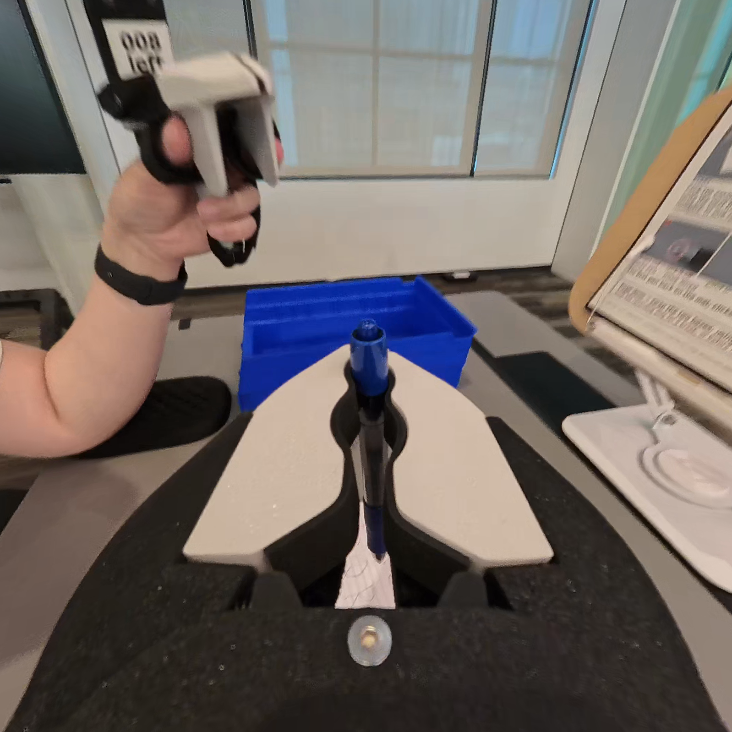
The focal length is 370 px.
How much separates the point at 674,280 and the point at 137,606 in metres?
0.426

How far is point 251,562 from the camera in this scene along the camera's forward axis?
60 millimetres

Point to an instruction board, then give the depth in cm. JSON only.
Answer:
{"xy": [718, 239], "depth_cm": 30.3}

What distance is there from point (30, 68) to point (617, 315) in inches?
66.33

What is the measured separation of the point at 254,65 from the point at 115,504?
1.253ft

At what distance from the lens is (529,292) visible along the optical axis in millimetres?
2971

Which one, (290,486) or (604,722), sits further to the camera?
(290,486)

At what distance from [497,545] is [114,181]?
2892 millimetres

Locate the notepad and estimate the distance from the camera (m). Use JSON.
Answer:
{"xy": [368, 584], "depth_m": 0.289}

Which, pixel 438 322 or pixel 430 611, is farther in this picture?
pixel 438 322

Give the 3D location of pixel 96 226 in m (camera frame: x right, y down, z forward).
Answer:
(-1.623, -0.834, 2.302)

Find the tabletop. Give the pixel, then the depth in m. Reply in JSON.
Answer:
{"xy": [723, 654], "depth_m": 0.246}

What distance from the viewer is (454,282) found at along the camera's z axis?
317.2 centimetres

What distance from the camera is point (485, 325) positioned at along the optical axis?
27.59 inches

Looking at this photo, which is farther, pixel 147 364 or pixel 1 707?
pixel 147 364

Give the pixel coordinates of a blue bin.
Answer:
(352, 324)

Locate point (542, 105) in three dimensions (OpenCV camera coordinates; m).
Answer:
(1.326, -1.941, 2.843)

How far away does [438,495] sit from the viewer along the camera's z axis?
7.2cm

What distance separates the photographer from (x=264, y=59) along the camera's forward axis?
2.344 m

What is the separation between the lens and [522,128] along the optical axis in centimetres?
289.2

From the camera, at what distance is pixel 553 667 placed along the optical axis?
44mm
